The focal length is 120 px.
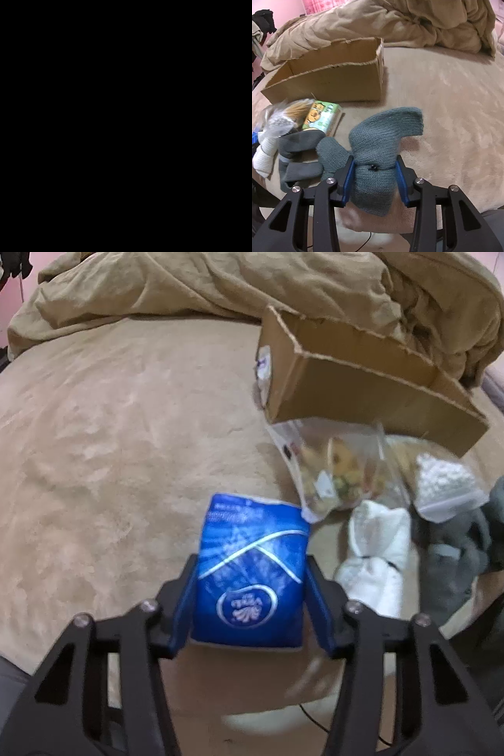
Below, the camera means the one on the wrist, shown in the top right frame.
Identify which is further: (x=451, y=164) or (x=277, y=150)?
(x=277, y=150)

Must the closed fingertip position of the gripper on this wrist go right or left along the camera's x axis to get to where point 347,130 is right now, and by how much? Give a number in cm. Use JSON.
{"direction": "left", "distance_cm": 4.1}

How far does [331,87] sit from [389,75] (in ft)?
0.41

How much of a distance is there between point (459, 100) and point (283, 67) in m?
0.40

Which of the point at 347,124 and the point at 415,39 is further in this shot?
the point at 415,39

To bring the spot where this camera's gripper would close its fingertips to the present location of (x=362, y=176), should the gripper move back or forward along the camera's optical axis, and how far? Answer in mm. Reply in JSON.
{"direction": "back", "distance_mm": 28}

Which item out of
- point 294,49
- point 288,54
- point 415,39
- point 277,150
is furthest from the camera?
point 288,54

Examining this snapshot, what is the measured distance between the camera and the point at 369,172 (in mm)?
101

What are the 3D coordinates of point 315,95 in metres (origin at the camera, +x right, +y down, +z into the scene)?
(-0.102, -0.050, 0.171)

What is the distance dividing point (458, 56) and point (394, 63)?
0.25 metres

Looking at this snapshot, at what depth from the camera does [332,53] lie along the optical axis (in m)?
0.22

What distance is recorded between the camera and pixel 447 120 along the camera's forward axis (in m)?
0.16

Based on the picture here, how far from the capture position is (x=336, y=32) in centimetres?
29.3

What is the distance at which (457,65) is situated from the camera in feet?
0.80

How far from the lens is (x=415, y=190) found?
0.07 m

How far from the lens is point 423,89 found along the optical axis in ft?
0.64

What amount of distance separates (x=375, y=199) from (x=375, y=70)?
0.458 ft

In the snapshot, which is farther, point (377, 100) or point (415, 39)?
point (415, 39)

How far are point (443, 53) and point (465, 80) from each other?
0.15 m

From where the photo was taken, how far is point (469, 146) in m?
0.13

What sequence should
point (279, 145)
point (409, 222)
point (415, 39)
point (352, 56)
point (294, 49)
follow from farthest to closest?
1. point (294, 49)
2. point (415, 39)
3. point (352, 56)
4. point (279, 145)
5. point (409, 222)

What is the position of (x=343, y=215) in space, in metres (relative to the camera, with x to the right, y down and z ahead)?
(-0.043, 0.115, 0.117)

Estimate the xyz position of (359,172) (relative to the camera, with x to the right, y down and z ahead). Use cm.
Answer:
(-1.7, 4.3, 10.4)

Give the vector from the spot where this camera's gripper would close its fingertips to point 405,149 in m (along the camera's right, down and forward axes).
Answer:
(0.037, -0.009, 0.016)

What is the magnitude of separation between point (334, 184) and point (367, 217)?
0.274 feet

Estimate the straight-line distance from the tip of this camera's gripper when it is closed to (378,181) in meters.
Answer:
0.03

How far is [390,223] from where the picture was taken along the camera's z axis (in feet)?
0.35
